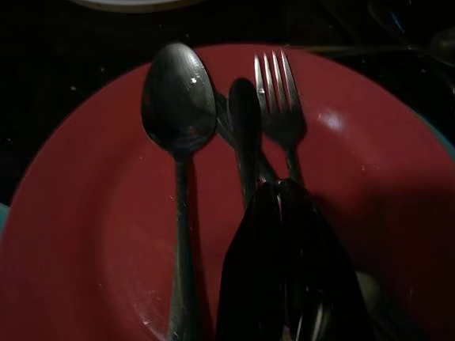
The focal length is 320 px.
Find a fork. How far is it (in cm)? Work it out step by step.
Pixel: (283, 125)
Opposite edges: (262, 123), (302, 113)
Size in the image = √((302 − 262)² + (123 − 113)²) = 41 px
Real size ≈ 2.4 cm
Distance = focal length × real size ÷ size in the image = 320 × 2.4 ÷ 41 = 18.7 cm
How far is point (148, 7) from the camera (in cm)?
26.2
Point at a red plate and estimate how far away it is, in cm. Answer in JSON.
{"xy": [87, 253], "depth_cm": 14.1}
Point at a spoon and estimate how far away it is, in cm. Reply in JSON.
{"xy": [178, 115], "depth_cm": 16.9}
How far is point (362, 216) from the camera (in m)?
0.158
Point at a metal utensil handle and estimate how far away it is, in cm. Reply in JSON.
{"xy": [185, 324], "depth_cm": 12.5}
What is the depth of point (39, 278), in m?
0.125
